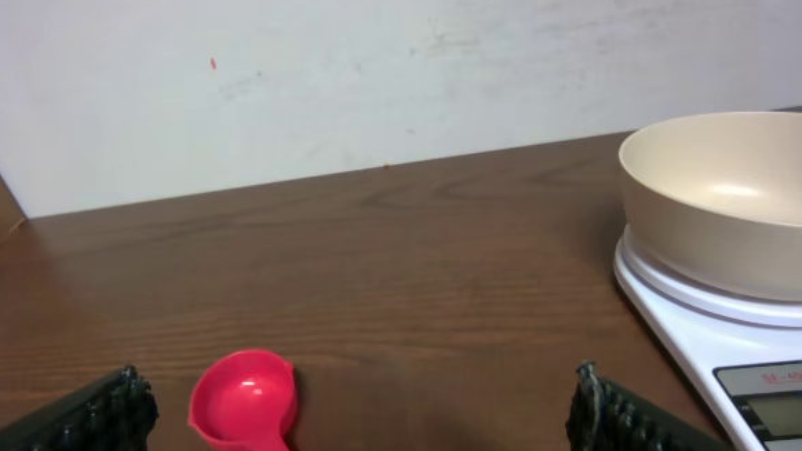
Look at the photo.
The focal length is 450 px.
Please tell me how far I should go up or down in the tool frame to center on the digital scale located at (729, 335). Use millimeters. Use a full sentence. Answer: The up/down move of the end effector in its own frame that lines it up with the digital scale located at (729, 335) is 91 mm down.
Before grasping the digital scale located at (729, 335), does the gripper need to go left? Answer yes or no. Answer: no
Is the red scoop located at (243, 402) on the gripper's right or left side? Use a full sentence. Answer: The red scoop located at (243, 402) lies to the gripper's left.
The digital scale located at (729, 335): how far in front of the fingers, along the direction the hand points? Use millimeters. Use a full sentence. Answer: Along where the gripper points, the separation between its tips and the digital scale located at (729, 335) is 139 mm.
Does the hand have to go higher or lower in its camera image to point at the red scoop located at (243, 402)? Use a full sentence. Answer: To be aimed dead at the red scoop located at (243, 402), I should move in my camera view down.
